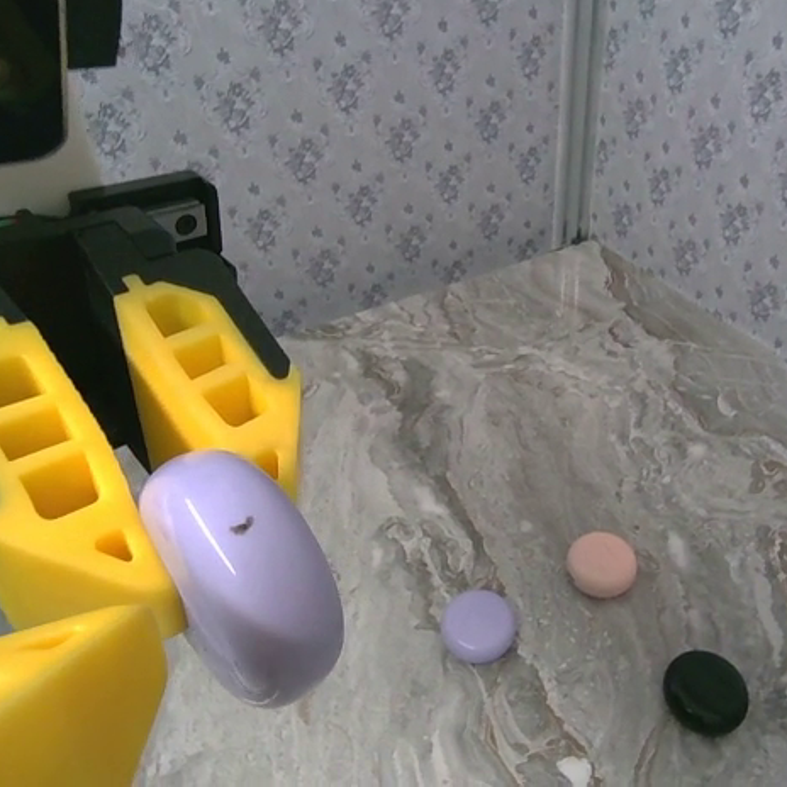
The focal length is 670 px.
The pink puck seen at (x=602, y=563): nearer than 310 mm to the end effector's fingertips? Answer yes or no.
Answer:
No.
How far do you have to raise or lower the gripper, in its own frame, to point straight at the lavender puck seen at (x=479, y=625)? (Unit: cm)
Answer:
down by 25.9
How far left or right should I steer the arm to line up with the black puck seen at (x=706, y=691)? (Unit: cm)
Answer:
right by 13.5
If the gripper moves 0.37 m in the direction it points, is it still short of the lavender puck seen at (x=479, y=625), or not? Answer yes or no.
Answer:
No.
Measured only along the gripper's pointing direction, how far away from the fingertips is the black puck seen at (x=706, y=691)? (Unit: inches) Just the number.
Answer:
7.9
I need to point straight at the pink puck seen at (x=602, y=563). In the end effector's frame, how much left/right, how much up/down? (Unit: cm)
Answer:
right by 8.7, then down by 24.8
